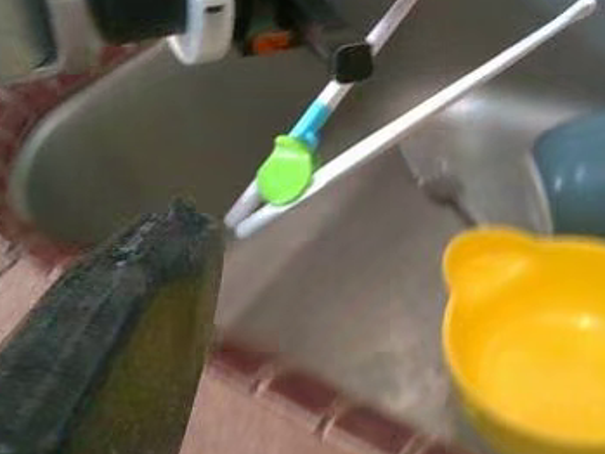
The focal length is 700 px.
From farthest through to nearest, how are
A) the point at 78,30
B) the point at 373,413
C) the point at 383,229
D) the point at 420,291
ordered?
the point at 383,229 > the point at 420,291 > the point at 78,30 > the point at 373,413

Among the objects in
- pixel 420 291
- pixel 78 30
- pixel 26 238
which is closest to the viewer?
pixel 78 30

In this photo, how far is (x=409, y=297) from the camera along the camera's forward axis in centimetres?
37.7

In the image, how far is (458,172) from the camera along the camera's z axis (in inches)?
17.13

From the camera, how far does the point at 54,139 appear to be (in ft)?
0.949

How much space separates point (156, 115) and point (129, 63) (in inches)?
1.06

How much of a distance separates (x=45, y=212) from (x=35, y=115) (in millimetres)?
43

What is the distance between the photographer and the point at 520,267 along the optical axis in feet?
1.040

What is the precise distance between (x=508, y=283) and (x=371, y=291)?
3.53 inches

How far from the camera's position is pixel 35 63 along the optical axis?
0.185 meters

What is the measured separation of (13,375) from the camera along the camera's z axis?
0.066 metres

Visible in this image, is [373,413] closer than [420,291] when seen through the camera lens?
Yes

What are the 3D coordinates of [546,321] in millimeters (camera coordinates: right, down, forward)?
(109, 42, 305)

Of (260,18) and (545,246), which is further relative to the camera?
(545,246)

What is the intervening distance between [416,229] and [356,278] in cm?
5.1

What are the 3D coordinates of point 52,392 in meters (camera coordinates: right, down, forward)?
(-0.021, 0.014, 0.064)

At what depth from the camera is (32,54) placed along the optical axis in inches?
7.23

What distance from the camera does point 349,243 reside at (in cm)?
41.6

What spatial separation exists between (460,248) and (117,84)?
0.168 meters

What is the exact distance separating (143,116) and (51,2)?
5.75 inches

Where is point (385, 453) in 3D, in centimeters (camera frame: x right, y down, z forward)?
(1.8, 4.8, 15.0)

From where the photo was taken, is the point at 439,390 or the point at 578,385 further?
the point at 439,390

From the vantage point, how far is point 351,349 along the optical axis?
35.9cm
